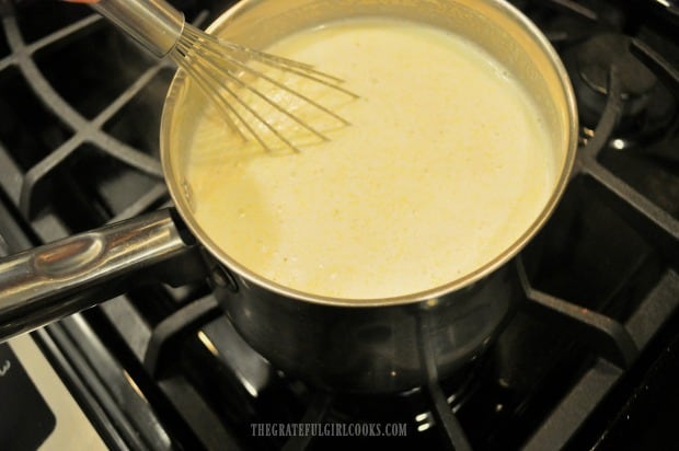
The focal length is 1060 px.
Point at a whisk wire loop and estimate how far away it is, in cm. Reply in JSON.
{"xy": [273, 101], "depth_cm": 49.9}
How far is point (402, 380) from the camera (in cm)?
41.0
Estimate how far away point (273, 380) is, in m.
0.46
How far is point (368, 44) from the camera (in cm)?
51.5
